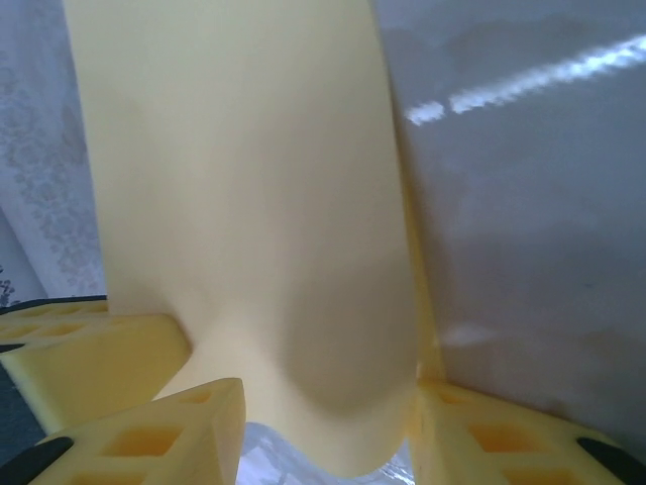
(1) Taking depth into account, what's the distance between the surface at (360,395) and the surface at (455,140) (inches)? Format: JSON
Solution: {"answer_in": 2.6}
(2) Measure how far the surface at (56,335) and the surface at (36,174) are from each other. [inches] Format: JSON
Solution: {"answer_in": 10.4}
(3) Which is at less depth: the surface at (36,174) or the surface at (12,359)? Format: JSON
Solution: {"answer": "surface at (12,359)"}
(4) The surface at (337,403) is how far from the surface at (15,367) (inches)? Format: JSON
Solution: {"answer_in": 3.0}
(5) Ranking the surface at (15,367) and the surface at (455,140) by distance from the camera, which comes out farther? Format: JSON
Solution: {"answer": "surface at (15,367)"}
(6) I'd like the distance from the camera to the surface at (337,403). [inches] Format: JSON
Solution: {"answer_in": 4.2}
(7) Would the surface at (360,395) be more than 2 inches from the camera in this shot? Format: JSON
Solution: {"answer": true}
